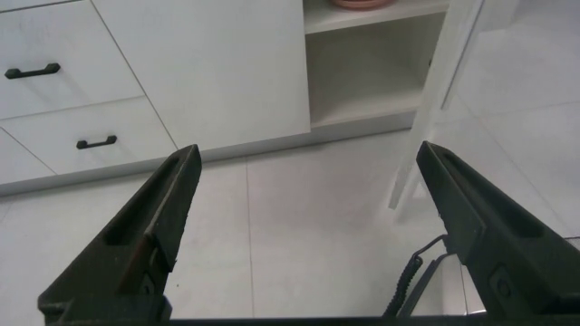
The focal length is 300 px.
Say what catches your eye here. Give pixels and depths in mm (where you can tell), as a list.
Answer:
- cabinet shelf [376,18]: 641 mm
- pinkish dish [363,4]

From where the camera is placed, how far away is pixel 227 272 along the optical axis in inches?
28.60

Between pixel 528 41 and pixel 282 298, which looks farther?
pixel 528 41

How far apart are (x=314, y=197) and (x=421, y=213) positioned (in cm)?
28.6

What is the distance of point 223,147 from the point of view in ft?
2.760

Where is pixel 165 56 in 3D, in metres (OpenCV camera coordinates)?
(-0.261, -0.233, 0.616)

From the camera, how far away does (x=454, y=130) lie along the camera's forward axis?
3.079ft

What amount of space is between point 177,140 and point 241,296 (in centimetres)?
43.3

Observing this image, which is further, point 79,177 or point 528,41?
point 528,41

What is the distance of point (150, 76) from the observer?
0.646m

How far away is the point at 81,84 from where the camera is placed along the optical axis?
63.8 centimetres

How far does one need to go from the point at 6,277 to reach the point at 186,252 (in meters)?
0.478

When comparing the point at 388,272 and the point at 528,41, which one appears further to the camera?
the point at 528,41

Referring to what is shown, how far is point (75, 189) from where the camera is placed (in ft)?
3.048

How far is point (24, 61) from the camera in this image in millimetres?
586

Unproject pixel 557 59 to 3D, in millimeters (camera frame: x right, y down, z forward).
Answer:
(1021, -418, 1120)

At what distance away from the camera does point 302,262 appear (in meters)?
0.725

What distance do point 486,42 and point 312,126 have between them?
3.081 ft
